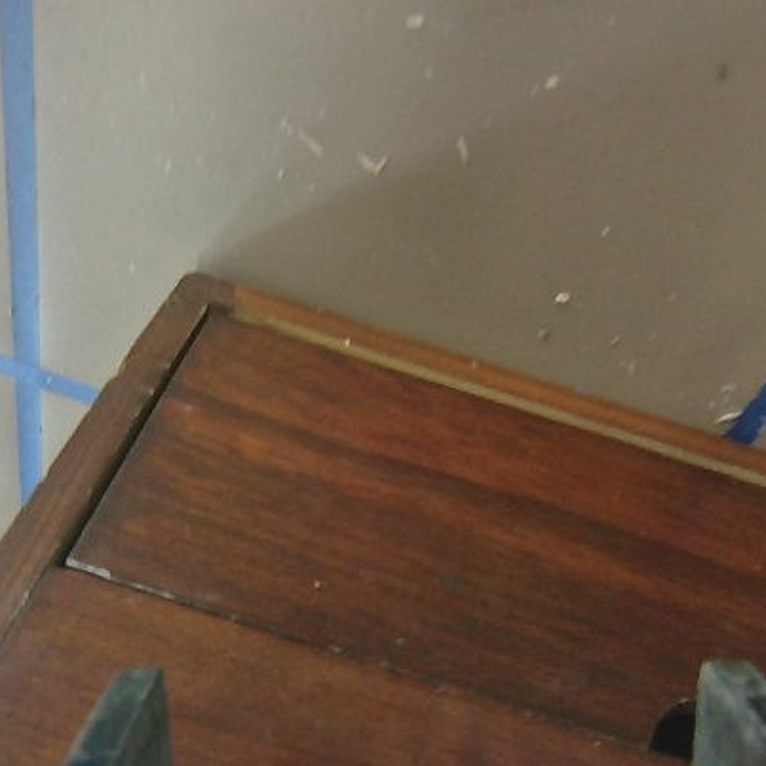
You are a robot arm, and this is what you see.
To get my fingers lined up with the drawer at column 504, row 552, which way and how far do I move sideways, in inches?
right 0.9 in
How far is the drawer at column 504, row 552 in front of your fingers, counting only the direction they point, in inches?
2.9 in
